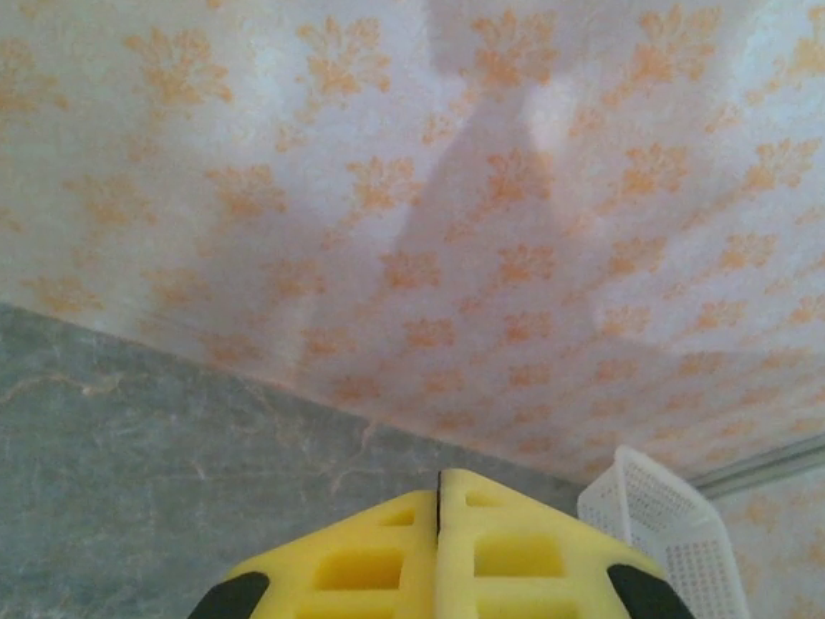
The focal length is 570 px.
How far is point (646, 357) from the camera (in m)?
0.598
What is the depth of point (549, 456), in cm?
79.5
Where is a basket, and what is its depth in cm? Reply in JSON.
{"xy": [625, 507], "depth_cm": 69.6}
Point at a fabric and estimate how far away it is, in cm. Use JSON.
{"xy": [539, 207], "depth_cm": 41.5}
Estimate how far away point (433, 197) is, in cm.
40.0
